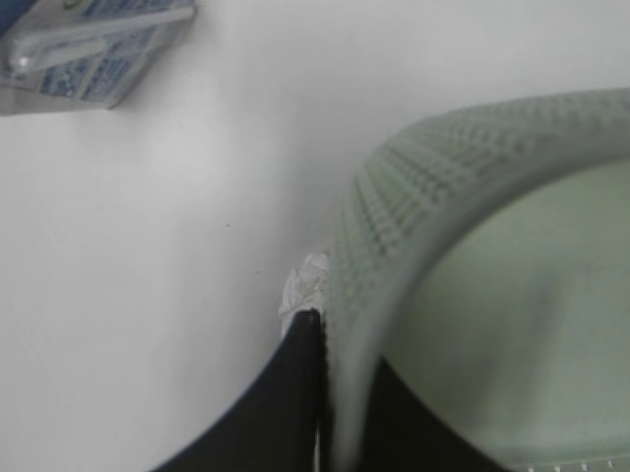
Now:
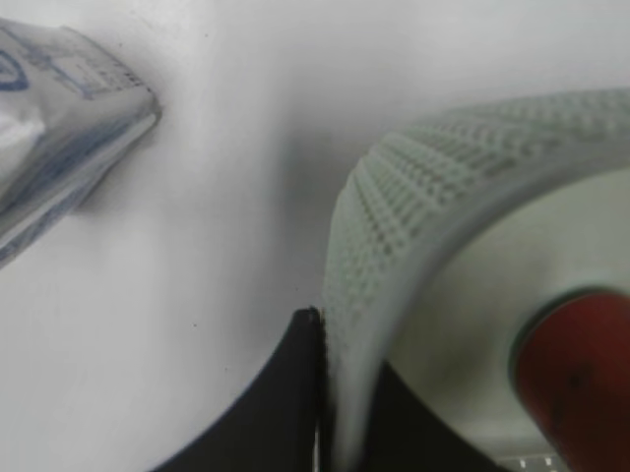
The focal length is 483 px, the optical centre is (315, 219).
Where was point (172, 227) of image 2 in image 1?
[207, 123]
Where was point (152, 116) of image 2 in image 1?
[189, 9]
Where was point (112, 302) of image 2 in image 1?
[150, 198]
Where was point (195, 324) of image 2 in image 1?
[227, 224]
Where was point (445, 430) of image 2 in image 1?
on the gripper
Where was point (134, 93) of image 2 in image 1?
out of view
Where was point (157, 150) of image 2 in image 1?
[193, 45]
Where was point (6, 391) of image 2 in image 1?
[46, 289]
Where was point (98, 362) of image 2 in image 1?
[135, 261]
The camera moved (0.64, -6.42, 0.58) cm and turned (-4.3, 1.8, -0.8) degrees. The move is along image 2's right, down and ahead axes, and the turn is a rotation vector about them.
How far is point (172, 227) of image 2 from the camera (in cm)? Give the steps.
Same point in image 1: (207, 123)
Lens distortion: small
Corrected for the turn = (207, 123) rotated by (4.3, -1.8, 0.8) degrees = (190, 82)
Disparity in y = 82 − 227 = -145 px
Pixels from centre = 82 − 219 = -137 px
Depth = (focal length × move down − pixels from centre × move ahead) / disparity = (483 × (-6.42) − (-137) × 0.58) / (-145) = (-3100.86 − (-79.46)) / (-145) = -3021.4 / (-145) = 20.8 cm
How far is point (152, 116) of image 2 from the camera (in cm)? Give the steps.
Same point in image 1: (189, 9)
Lens distortion: small
Corrected for the turn = (189, 9) rotated by (4.3, -1.8, 0.8) degrees = (171, -40)
Disparity in y = -40 − 116 = -156 px
Pixels from centre = -40 − 219 = -259 px
Depth = (focal length × move down − pixels from centre × move ahead) / disparity = (483 × (-6.42) − (-259) × 0.58) / (-156) = (-3100.86 − (-150.22)) / (-156) = -2950.64 / (-156) = 18.9 cm
